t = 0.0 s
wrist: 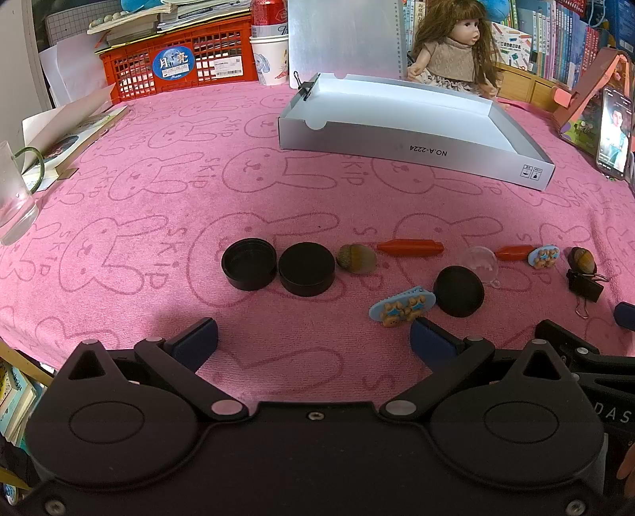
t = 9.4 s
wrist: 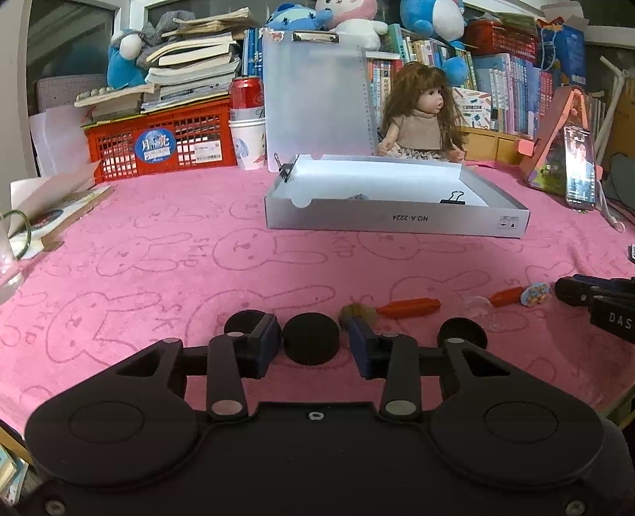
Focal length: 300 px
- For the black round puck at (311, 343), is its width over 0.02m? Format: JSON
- {"estimate": true}
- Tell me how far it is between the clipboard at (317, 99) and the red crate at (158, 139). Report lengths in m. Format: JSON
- {"estimate_m": 0.355}
